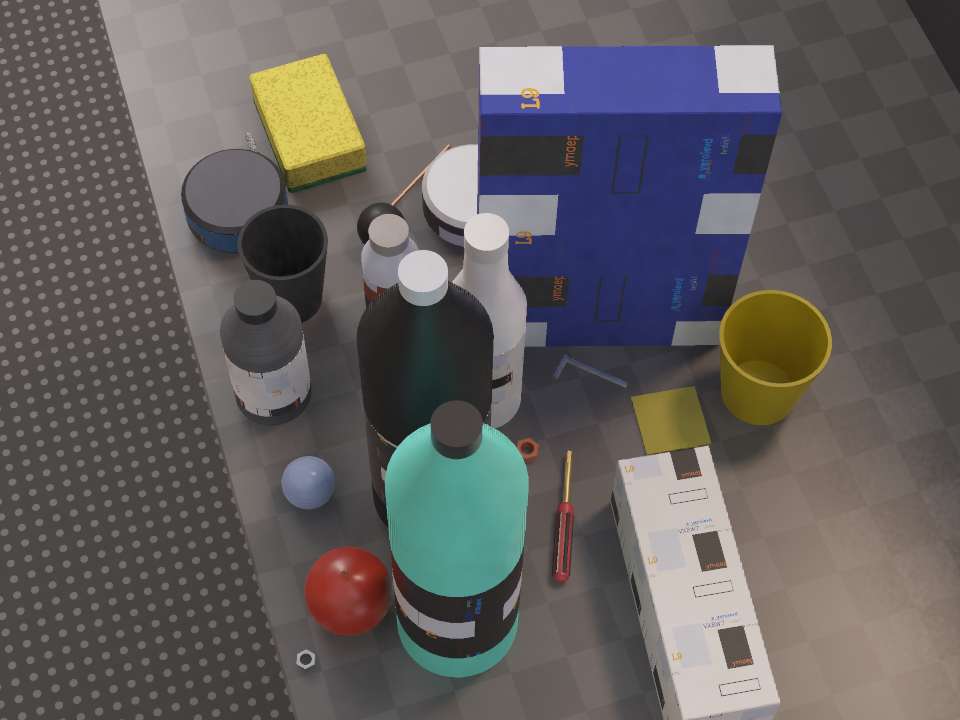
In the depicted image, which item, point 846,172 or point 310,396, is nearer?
point 310,396

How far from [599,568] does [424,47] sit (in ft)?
1.682

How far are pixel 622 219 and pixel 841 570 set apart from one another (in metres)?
0.312

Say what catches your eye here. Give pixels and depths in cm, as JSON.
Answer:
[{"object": "cup", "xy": [287, 253], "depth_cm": 136.5}, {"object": "hex key", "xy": [586, 368], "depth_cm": 134.5}]

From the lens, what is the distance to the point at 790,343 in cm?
132.0

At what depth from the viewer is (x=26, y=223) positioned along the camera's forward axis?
2.283 m

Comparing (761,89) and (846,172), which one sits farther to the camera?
(846,172)

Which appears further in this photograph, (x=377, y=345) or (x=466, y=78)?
(x=466, y=78)

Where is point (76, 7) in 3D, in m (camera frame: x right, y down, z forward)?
(-0.583, -0.509, 2.468)

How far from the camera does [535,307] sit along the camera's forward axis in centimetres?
130.6

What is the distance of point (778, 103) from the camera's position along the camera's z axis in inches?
43.44

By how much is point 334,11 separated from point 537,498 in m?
0.508

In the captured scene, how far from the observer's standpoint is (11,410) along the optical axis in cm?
214.4

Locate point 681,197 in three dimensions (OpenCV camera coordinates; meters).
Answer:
(0.139, -0.112, 1.181)

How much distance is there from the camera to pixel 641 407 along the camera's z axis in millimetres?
1331

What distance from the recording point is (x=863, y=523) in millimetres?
1286

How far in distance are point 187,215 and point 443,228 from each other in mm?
208

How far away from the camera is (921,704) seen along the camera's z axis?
1218 mm
